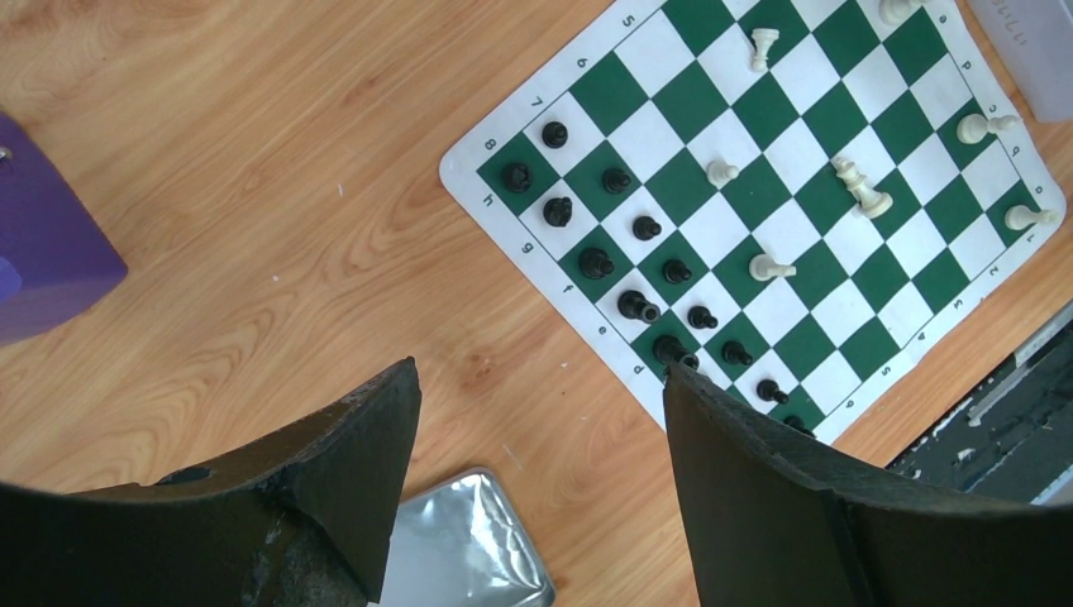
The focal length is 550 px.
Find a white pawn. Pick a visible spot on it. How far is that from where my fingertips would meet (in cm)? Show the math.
Where the fingertips would meet: at (541, 373), depth ~ 14.9 cm
White pawn: at (766, 271), depth ~ 35.7 cm
Ahead = object depth - fingertip depth = 35.7 - 14.9 = 20.8 cm
Right of the fingertips ~ 14.5 cm
Down from the fingertips ~ -4.2 cm
Distance = sqrt(ahead**2 + right**2 + down**2) = sqrt(20.8**2 + 14.5**2 + (-4.2)**2) = 25.7 cm
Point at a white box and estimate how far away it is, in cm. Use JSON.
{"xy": [1023, 32], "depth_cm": 35.4}
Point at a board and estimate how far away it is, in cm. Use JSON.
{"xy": [866, 94], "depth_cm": 36.3}
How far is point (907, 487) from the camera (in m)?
0.073
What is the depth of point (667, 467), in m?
0.388
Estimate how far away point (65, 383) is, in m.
0.310
